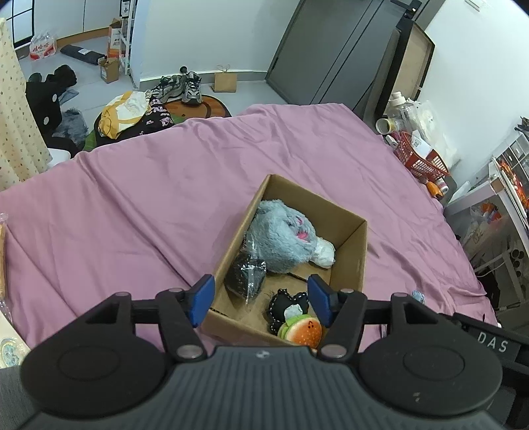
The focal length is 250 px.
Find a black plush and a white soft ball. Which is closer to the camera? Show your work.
Black plush: pixel (290, 306), depth ≈ 29.2 cm
White soft ball: pixel (323, 252), depth ≈ 35.6 cm
Compare the depths: 29.2 < 35.6
Closer to the camera: black plush
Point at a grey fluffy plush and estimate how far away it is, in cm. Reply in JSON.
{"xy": [281, 236], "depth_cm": 29.9}
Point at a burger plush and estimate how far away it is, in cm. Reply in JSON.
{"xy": [302, 332], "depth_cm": 26.2}
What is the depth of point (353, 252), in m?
0.326
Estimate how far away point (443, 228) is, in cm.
56.3
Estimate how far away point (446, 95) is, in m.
0.778
